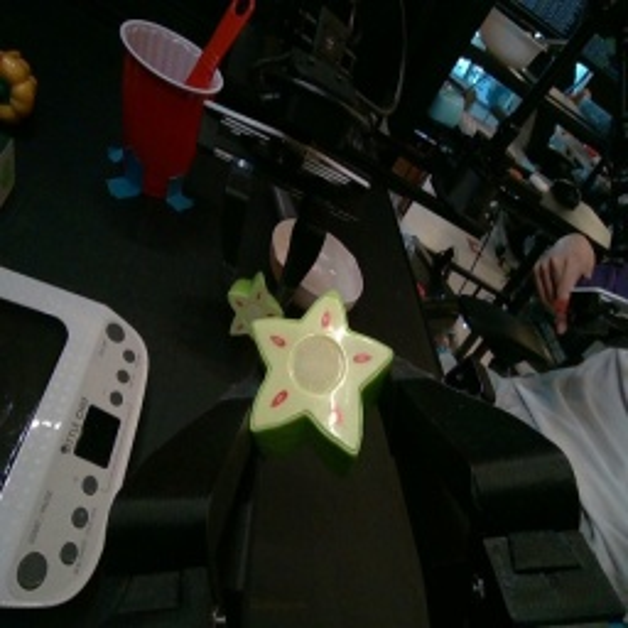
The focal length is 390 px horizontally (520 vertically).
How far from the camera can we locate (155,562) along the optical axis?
0.069 m

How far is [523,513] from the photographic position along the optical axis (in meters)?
0.071

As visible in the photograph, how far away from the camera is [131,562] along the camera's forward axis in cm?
6.9

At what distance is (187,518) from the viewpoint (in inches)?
2.76
